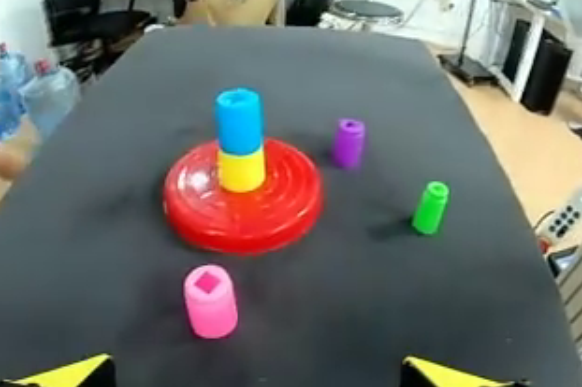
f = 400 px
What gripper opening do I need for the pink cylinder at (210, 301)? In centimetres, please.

3.9 cm.

